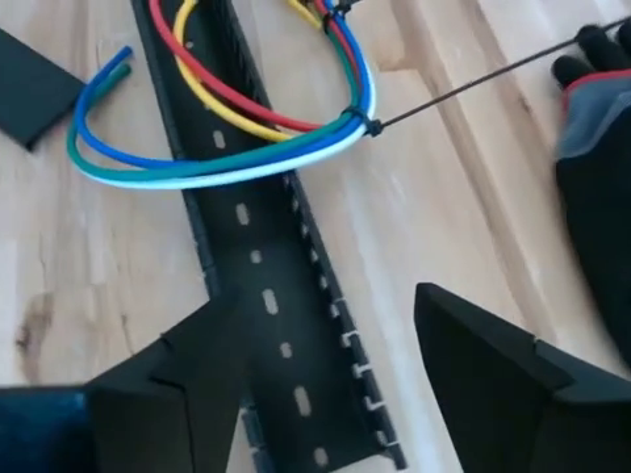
I need the actual distance from the ziptie at (476, 80) to the spot at (25, 53), not the on-screen one.
A. 13 centimeters
B. 28 centimeters
Answer: B
Depth estimate for the ziptie at (476, 80), please.
A. 6 centimeters
B. 28 centimeters
C. 10 centimeters
D. 16 centimeters
Answer: B
the depth at the spot at (304, 317)?
A. 31 centimeters
B. 48 centimeters
C. 21 centimeters
Answer: C
